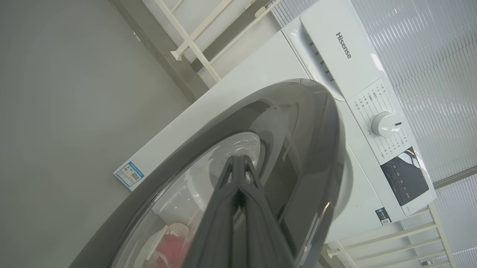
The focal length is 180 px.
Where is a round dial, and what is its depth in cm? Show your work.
Location: (386, 121)
Opposite edges: (383, 136), (389, 113)
Apparent size = √((389 - 383)² + (136 - 113)²) = 24 px
Real size ≈ 5.0 cm
Depth = focal length · real size / apparent size = 180 · 5.0 / 24 = 37.5 cm
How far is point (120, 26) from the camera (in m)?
0.926
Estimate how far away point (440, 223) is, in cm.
128.3
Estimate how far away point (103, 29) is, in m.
0.821
